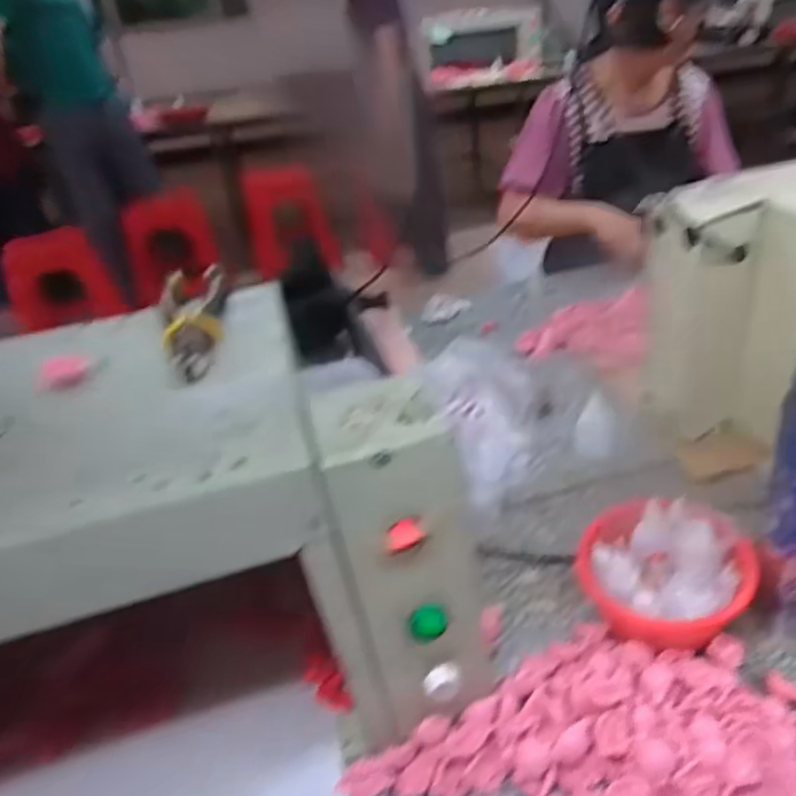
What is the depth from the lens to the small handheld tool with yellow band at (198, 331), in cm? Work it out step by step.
Edges: (210, 265), (192, 383)
True size parallel to the image plane ≈ 9.8 cm
Size in pixels = √((210 - 192)² + (383 - 265)²) = 119 px
Focal length ≈ 680 px
Depth = focal length × true size / size in pixels = 680 × 9.8 / 119 = 56.0 cm
